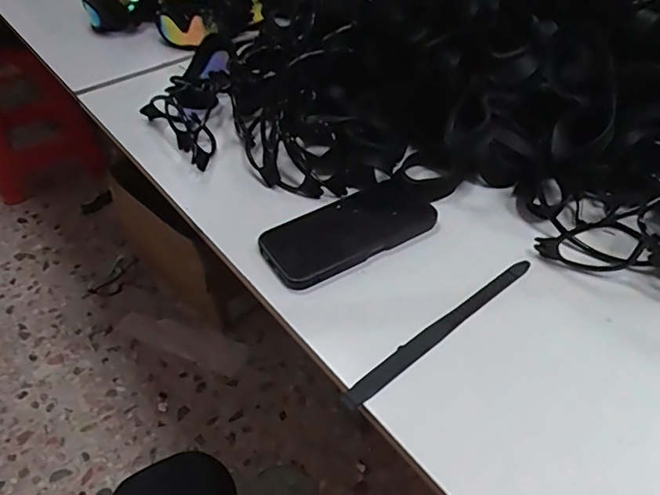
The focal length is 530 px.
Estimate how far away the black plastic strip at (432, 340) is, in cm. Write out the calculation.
Edges: (345, 403), (524, 260)
Real size ≈ 18.7 cm
Size in the image = √((524 - 345)² + (403 - 260)²) = 229 px
Depth = focal length · real size / size in the image = 530 · 18.7 / 229 = 43.3 cm
